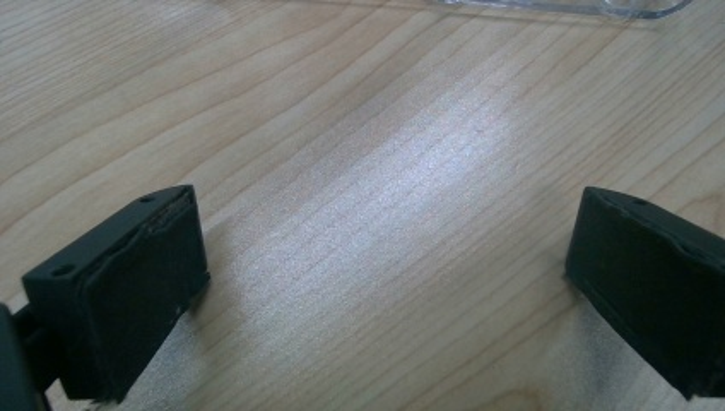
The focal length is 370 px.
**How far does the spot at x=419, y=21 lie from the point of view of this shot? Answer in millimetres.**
131 millimetres

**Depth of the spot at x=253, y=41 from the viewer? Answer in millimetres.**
126 millimetres

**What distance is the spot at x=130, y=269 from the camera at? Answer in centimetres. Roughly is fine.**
6 centimetres

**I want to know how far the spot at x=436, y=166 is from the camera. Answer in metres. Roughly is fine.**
0.11 metres

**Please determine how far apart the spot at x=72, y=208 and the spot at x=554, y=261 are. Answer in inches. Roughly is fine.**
5 inches

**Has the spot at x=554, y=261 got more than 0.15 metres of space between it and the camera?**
No

